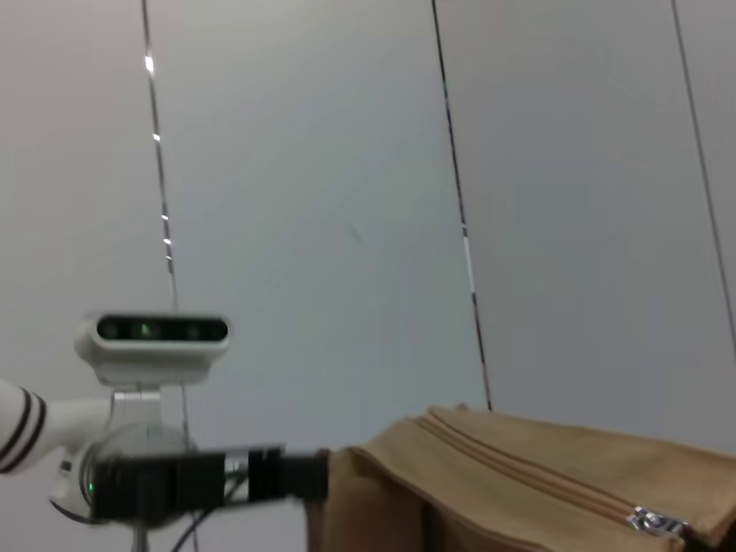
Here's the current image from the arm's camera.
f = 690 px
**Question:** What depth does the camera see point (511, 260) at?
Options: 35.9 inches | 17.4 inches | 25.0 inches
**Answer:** 35.9 inches

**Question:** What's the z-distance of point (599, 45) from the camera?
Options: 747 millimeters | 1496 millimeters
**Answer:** 747 millimeters

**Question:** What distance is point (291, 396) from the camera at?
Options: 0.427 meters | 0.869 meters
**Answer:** 0.869 meters

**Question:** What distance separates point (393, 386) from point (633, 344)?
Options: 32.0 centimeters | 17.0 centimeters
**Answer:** 32.0 centimeters

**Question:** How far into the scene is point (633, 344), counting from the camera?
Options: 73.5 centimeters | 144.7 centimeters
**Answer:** 73.5 centimeters

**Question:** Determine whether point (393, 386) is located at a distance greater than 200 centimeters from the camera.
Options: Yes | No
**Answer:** No

